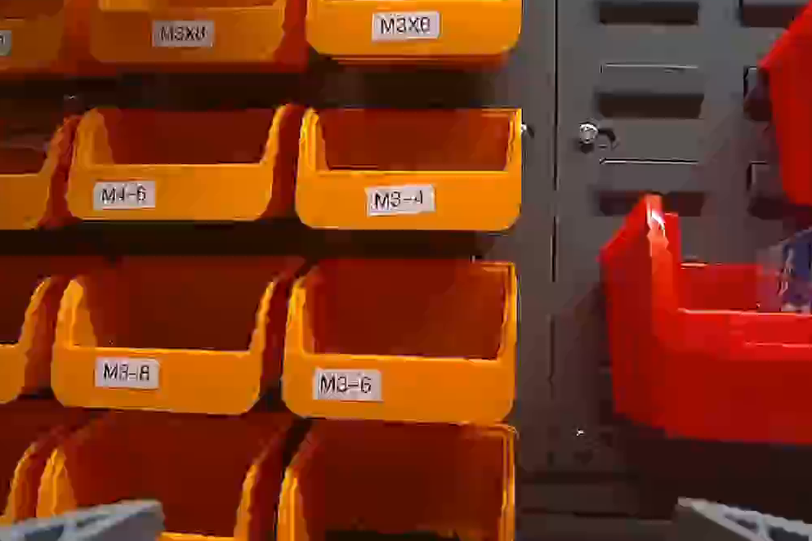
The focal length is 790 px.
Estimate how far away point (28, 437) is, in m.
0.375
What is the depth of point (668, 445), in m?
0.372
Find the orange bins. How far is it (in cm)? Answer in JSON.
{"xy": [163, 185], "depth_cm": 32.8}
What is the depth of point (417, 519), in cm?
37.7
